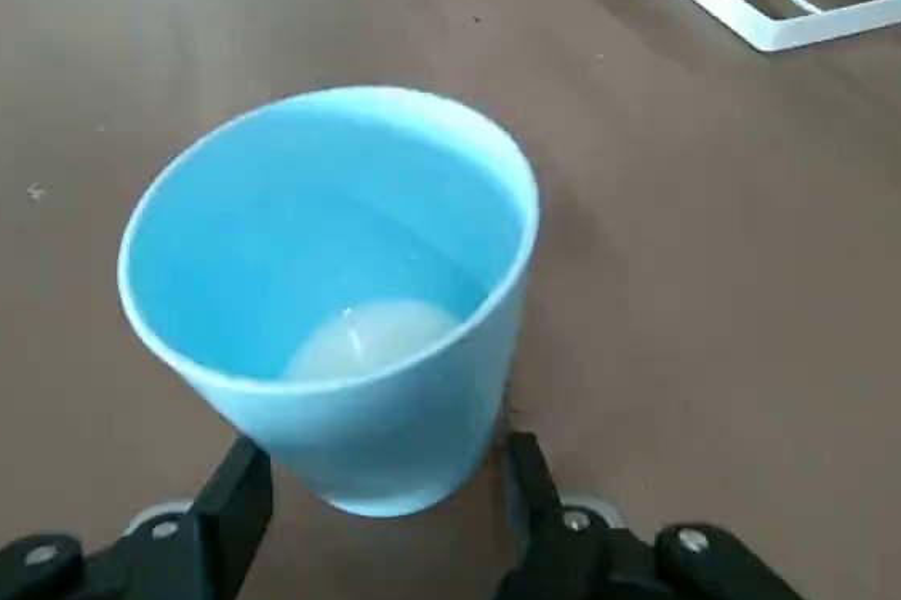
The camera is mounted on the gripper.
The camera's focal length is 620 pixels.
Query: how far to the blue cup from the fingertips
Give it in mm.
Result: About 46 millimetres straight-line.
